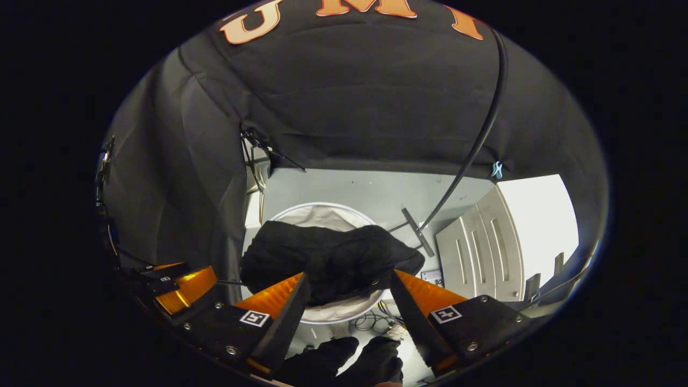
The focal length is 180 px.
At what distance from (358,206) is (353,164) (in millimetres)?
330

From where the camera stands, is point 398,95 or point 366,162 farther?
point 366,162

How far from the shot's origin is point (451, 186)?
1.551ft

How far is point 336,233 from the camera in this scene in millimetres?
480

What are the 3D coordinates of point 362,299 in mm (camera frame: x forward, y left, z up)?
(362, -44, -293)

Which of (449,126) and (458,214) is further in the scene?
(458,214)

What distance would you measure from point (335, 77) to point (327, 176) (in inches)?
28.93

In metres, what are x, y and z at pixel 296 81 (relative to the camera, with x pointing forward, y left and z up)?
(0.600, 0.225, 0.616)

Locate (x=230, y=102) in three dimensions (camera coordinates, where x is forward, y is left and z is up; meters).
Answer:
(0.662, 0.650, 0.611)

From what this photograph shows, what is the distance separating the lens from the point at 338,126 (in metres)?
0.856

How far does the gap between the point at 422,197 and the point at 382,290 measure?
803mm

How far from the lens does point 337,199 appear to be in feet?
3.460

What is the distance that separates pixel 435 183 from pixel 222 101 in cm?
144.8

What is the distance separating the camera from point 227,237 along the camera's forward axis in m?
0.820

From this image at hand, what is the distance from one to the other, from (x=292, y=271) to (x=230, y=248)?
699mm

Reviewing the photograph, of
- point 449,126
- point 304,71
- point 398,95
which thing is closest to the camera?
point 304,71

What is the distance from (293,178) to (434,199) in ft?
3.191

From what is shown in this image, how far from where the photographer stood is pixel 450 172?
1.031 metres

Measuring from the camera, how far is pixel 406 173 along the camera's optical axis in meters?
1.097

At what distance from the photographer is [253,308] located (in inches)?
2.97

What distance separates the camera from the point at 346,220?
49.7 centimetres

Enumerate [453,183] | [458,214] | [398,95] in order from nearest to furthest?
[453,183], [398,95], [458,214]

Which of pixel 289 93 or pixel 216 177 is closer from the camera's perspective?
pixel 289 93
